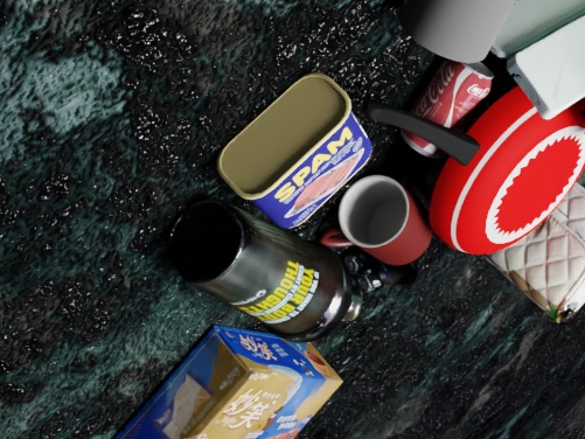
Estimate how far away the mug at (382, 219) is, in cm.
107.3
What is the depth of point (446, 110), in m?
1.00
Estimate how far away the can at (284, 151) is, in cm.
88.9
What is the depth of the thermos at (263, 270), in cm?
94.7
